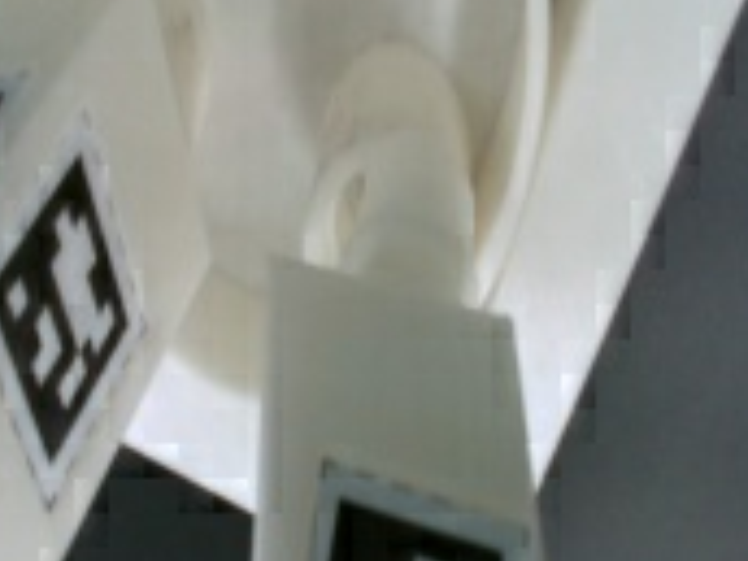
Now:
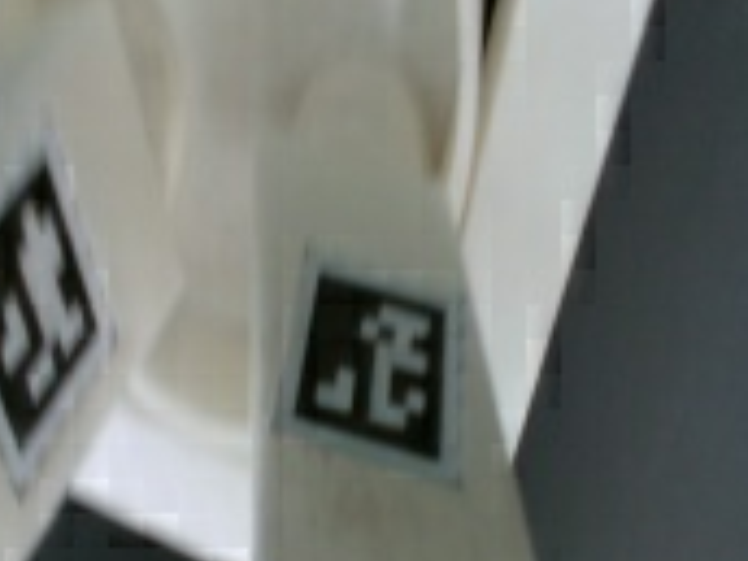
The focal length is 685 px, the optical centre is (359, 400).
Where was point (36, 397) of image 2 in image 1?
[67, 402]
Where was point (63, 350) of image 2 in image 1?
[93, 349]
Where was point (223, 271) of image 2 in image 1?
[250, 226]
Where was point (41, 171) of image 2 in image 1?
[74, 172]
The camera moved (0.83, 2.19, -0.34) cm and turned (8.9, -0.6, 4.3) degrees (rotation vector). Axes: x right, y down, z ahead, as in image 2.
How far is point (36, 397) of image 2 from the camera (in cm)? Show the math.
Match in image 1: (67, 402)
Lens distortion: small
With the camera's turn undone = (67, 402) rotated by (-8.9, 0.6, -4.3) degrees = (76, 531)
Disparity in y = 531 - 397 = 134 px
Pixels from centre = 531 - 400 = 131 px
Depth = (focal length * move down - pixels from centre * move ahead) / disparity = (685 * 2.19 - 131 * (-0.34)) / 134 = (1500.15 - (-44.54)) / 134 = 1544.69 / 134 = 11.5 cm
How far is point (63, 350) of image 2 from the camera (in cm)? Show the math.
Match in image 1: (93, 349)
Lens distortion: small, but non-square pixels can throw off triangulation
Depth: about 12.1 cm
